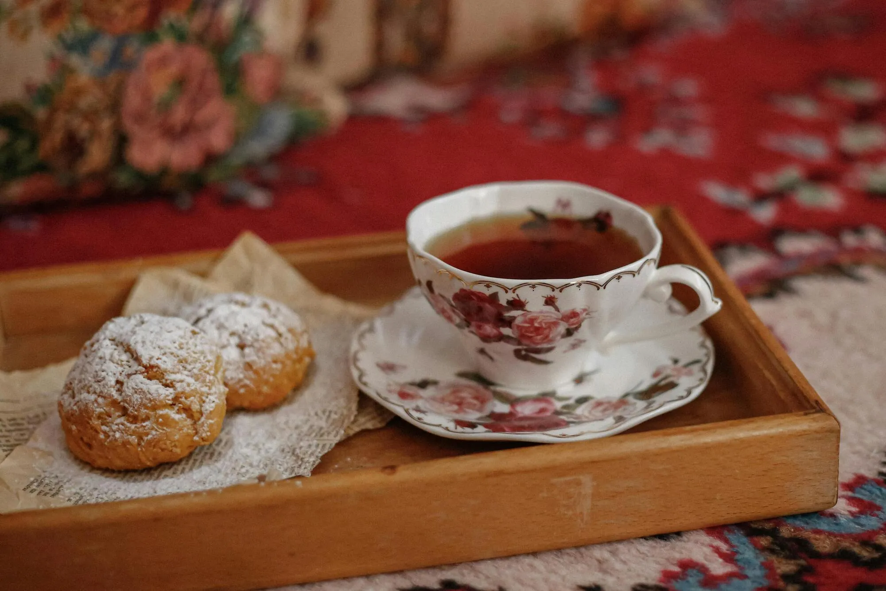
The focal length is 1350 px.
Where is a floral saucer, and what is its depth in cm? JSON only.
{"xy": [494, 411], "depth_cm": 53.1}
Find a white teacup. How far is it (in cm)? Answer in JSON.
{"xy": [546, 306], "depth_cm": 50.9}
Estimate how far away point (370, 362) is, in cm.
55.3
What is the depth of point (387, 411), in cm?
53.5
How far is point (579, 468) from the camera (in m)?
0.470
